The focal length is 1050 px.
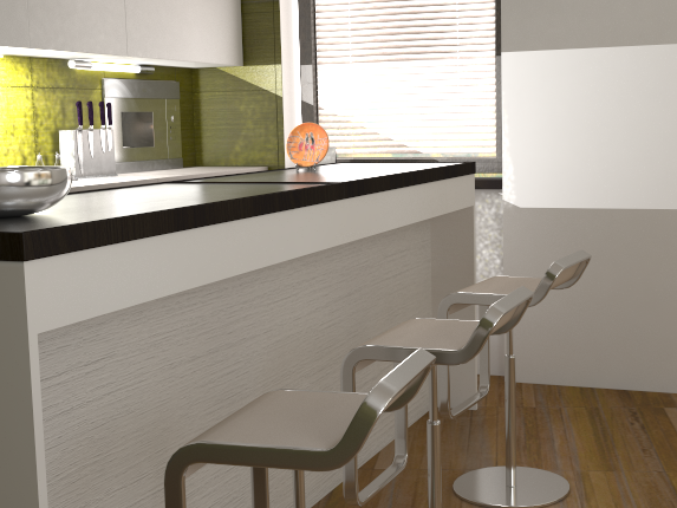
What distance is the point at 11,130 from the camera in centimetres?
460

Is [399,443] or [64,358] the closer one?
[64,358]

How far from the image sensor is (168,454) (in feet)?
9.27

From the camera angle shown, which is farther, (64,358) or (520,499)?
(520,499)

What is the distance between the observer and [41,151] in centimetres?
478

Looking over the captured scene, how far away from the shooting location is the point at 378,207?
3603mm

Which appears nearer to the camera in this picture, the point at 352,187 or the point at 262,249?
the point at 262,249

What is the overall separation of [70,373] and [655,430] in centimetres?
276

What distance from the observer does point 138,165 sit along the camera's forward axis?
543 centimetres

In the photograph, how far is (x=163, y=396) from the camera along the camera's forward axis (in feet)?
9.18

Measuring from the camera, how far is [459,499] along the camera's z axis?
3.67 meters

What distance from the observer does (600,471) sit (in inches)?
153

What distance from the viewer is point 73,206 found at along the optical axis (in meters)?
2.66

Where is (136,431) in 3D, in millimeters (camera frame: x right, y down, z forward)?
(-506, 448, 2689)

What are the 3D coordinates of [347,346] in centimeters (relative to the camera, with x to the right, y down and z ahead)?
(4, 34, 391)

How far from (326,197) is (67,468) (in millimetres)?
1154

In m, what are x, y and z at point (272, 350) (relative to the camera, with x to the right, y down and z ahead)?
(-0.21, 0.31, 3.35)

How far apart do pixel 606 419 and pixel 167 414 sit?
2.38m

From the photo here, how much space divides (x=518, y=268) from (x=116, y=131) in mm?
2097

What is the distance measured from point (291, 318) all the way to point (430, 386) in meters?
0.72

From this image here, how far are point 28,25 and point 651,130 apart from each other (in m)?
2.76

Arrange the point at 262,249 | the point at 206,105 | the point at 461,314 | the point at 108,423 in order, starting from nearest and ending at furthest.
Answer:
1. the point at 108,423
2. the point at 262,249
3. the point at 461,314
4. the point at 206,105

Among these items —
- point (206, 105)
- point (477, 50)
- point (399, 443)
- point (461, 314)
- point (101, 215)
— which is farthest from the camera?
point (206, 105)
